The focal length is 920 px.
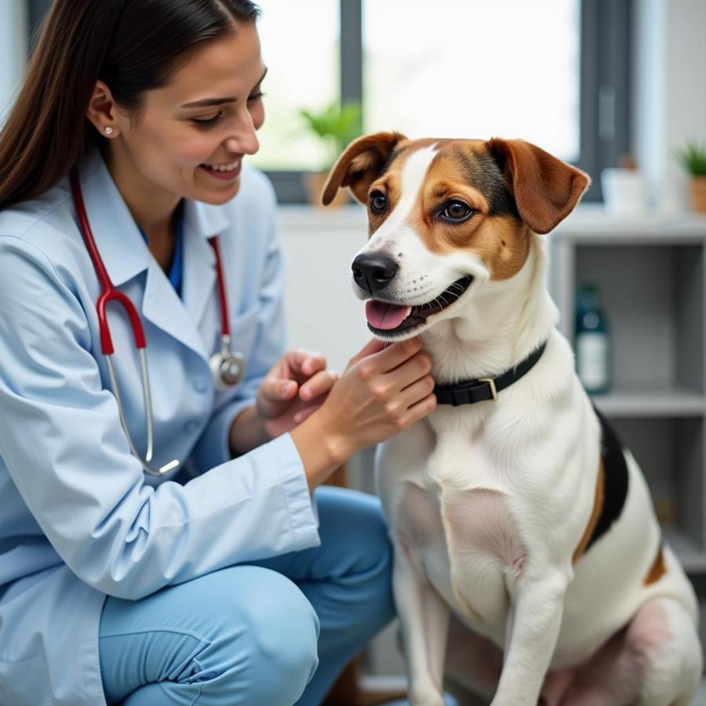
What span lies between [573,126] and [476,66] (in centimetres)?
36

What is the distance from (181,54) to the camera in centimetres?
128

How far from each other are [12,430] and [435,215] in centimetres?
63

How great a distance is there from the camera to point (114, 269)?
53.6 inches

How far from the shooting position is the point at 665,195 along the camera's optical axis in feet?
8.45

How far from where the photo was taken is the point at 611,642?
153 cm

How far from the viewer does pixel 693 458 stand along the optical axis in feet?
7.95

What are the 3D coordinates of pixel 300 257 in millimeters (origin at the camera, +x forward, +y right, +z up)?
(2537, -146, 262)

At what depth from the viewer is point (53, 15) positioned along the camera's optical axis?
4.28 ft

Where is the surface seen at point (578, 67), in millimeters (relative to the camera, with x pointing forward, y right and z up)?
(2812, 688, 870)

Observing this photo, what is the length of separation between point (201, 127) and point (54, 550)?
26.1 inches

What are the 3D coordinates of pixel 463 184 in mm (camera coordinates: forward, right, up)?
(1247, 149, 228)

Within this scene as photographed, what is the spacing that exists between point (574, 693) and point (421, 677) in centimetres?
34

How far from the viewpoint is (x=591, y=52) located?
279cm

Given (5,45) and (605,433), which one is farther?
(5,45)

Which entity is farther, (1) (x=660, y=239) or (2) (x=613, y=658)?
(1) (x=660, y=239)

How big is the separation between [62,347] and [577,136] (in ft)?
6.73

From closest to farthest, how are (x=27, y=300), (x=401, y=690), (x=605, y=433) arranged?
1. (x=27, y=300)
2. (x=605, y=433)
3. (x=401, y=690)

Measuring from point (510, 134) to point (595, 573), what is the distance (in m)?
1.74

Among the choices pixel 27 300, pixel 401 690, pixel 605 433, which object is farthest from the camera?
pixel 401 690

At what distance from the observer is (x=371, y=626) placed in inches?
63.1

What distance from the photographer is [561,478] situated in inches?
50.1
